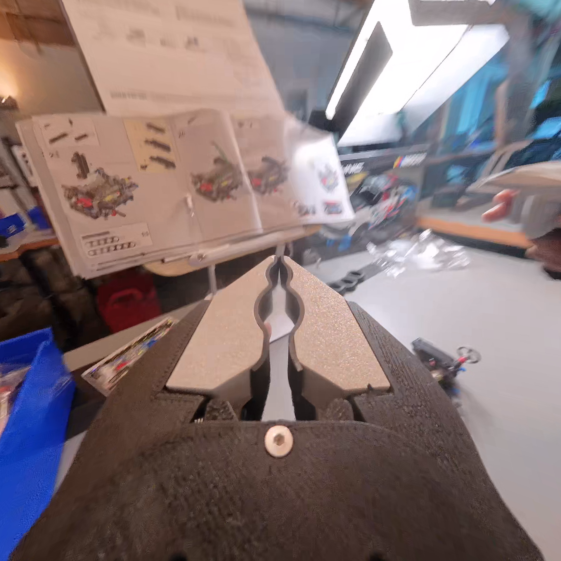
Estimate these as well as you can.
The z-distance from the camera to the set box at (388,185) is 630 millimeters.
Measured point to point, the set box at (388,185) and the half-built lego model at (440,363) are 502 millimeters apart.
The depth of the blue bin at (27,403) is 233 millimeters.
